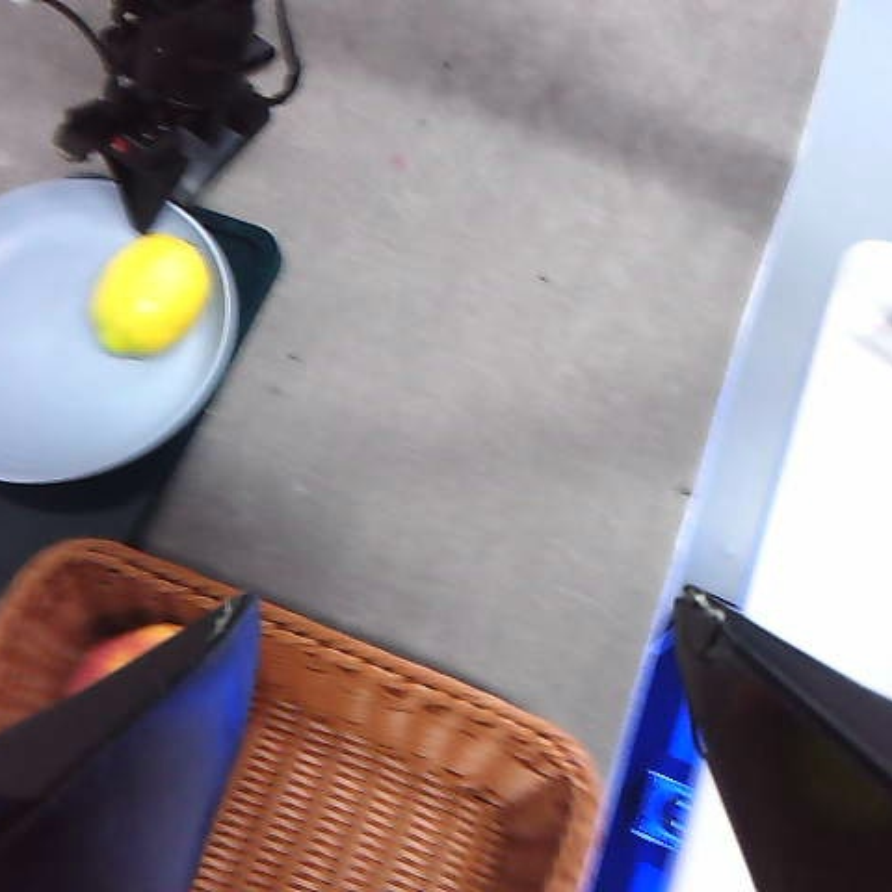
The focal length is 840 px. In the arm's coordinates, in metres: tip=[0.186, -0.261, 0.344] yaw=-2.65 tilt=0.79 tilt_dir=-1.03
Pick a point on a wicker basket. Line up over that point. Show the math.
Wicker basket: pixel (365, 762)
Going straight down, the gripper lands at: (507, 779)
Offset right in the image ≈ -0.009 m
Offset up in the image ≈ -0.018 m (measured in the arm's xy plane; from this camera angle, the point appears above the landing spot)
Image right, in the arm's axes = (cos(yaw), sin(yaw)) = (cos(-2.65), sin(-2.65)) = (-0.882, -0.472)
Image up, in the arm's axes = (-sin(yaw), cos(yaw)) = (0.472, -0.882)
Move = offset right × image right + offset up × image up = -0.009 × (-0.882, -0.472) + (-0.018) × (0.472, -0.882) = (-0.001, 0.020) m
New position = tip + move = (0.186, -0.261) + (-0.001, 0.020) = (0.185, -0.241) m
Length of the move = √((-0.001)² + 0.020²) = 0.02002 m
Lined up to begin with (within 0.02 m)? 0.02002 ≥ 0.02, so no
